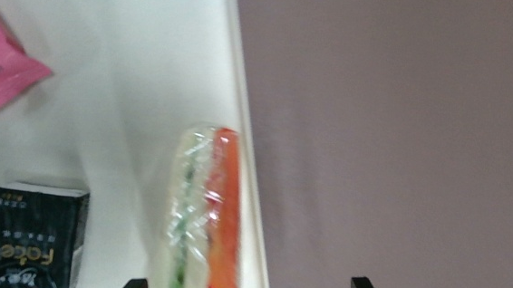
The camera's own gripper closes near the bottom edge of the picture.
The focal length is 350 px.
What lateral correction lines the TCP up with the sandwich near column 203, row 234?
Answer: left 4.1 centimeters
Under 40 centimeters from my fingertips to the tray near column 117, row 62? True or false?
Answer: true
Forward gap along the gripper's axis between gripper tips and the small black carton near column 35, row 238?
Answer: 7.2 centimeters
Along the approach axis only, how far from the fingertips to the sandwich near column 203, row 234?
Answer: 9.2 centimeters
Where does the small black carton near column 35, row 238 sit laterally compared with the fingertips?
Answer: left 14.8 centimeters
